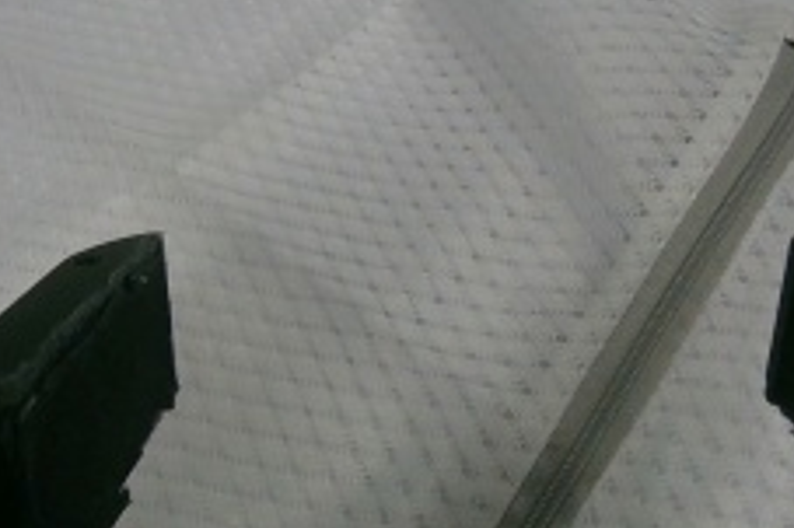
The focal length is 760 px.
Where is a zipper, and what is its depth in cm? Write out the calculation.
Location: (641, 347)
Edges: (624, 316), (678, 348)
Apparent span = √((678 - 624)² + (348 - 316)²) = 63 px
Physical span ≈ 1.4 cm
Distance from the camera = focal length × physical span / apparent span = 760 × 1.4 / 63 = 16.9 cm
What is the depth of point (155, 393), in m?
0.092
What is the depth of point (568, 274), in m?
0.177
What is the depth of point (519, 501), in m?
0.153
